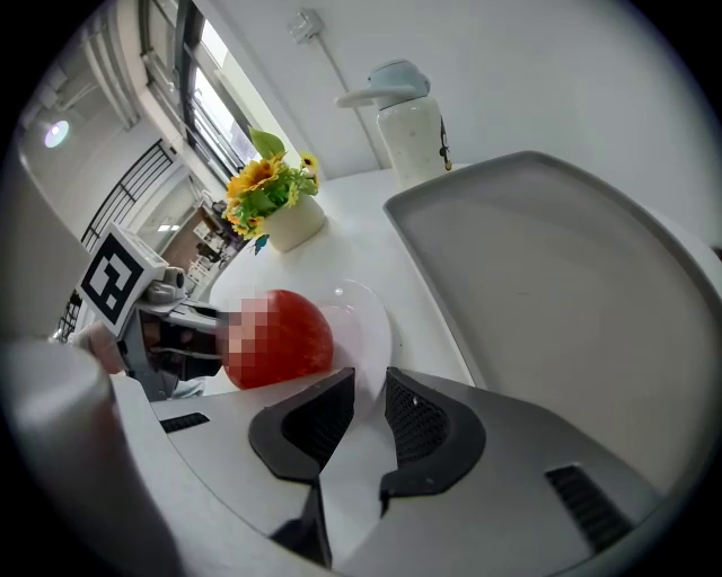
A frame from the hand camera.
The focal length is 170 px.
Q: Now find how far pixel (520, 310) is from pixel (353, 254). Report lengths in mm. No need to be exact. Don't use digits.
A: one hundred eighty-five millimetres
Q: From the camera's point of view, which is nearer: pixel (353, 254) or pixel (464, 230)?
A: pixel (464, 230)
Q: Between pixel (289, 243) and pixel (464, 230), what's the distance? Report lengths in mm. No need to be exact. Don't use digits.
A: two hundred eighty-eight millimetres
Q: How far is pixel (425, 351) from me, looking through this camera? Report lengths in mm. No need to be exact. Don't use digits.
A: one hundred fourteen millimetres
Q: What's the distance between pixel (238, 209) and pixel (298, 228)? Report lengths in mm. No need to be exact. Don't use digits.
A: one hundred five millimetres
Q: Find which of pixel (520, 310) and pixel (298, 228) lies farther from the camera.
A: pixel (298, 228)
